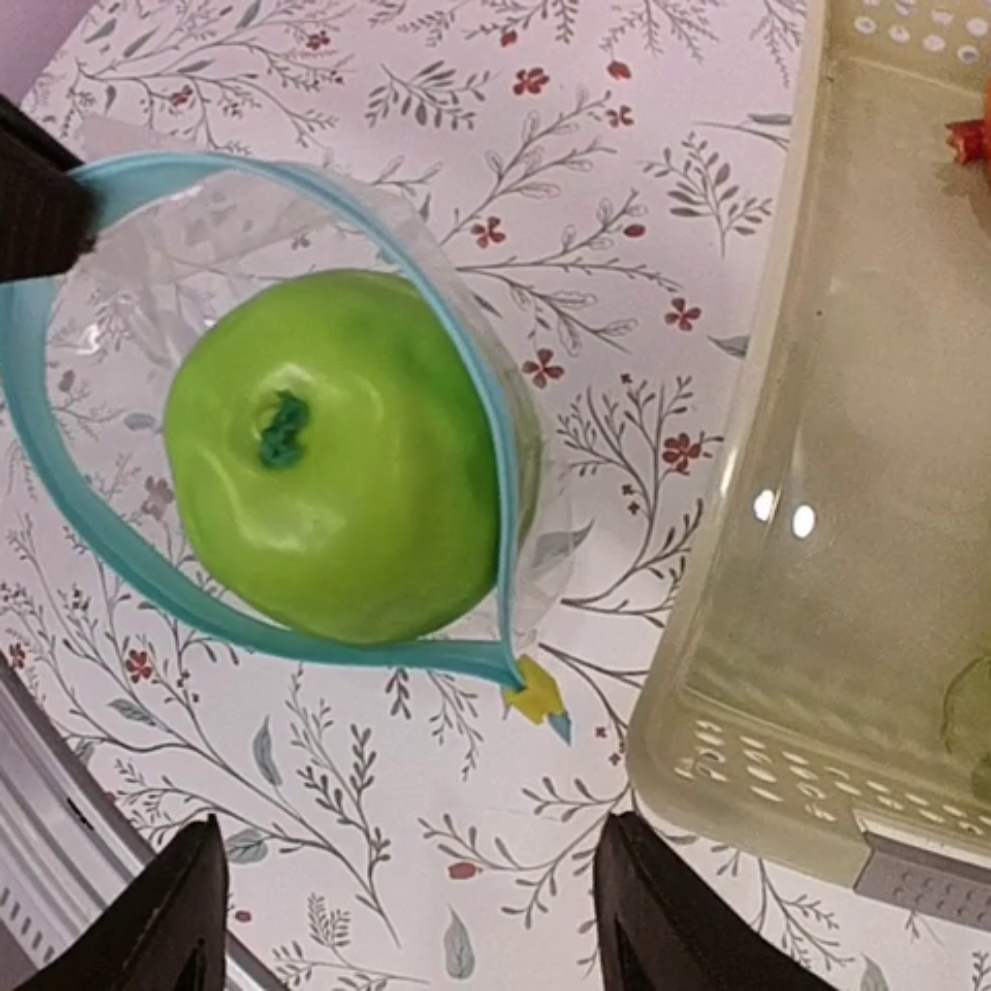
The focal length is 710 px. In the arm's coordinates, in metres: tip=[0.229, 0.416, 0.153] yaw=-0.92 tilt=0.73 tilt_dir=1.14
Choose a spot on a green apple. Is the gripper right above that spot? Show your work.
Green apple: pixel (337, 457)
Going straight down, the gripper lands at: (574, 717)
Error right in the picture: about -0.013 m
Error up in the picture: about 0.061 m
Picture right, in the arm's axes = (cos(yaw), sin(yaw)) = (cos(-0.92), sin(-0.92)) = (0.606, -0.796)
Picture up, in the arm's axes = (-sin(yaw), cos(yaw)) = (0.796, 0.606)
Move = error right * picture right + error up * picture up = -0.013 * (0.606, -0.796) + 0.061 * (0.796, 0.606) = (0.041, 0.047) m
Goal = tip + move = (0.229, 0.416) + (0.041, 0.047) = (0.270, 0.463) m
Length of the move = sqrt(0.041^2 + 0.047^2) = 0.062 m
Lined up (within 0.02 m)? 0.062 >= 0.02, so no
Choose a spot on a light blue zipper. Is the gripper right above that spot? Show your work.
Light blue zipper: pixel (69, 517)
Going straight down, the gripper lands at: (574, 717)
Error right in the picture: about -0.075 m
Error up in the picture: about 0.056 m
Picture right, in the arm's axes = (cos(yaw), sin(yaw)) = (cos(-0.92), sin(-0.92)) = (0.606, -0.796)
Picture up, in the arm's axes = (-sin(yaw), cos(yaw)) = (0.796, 0.606)
Move = error right * picture right + error up * picture up = -0.075 * (0.606, -0.796) + 0.056 * (0.796, 0.606) = (-0.001, 0.094) m
Goal = tip + move = (0.229, 0.416) + (-0.001, 0.094) = (0.228, 0.510) m
Length of the move = sqrt((-0.001)^2 + 0.094^2) = 0.094 m
Lined up (within 0.02 m)? 0.094 >= 0.02, so no
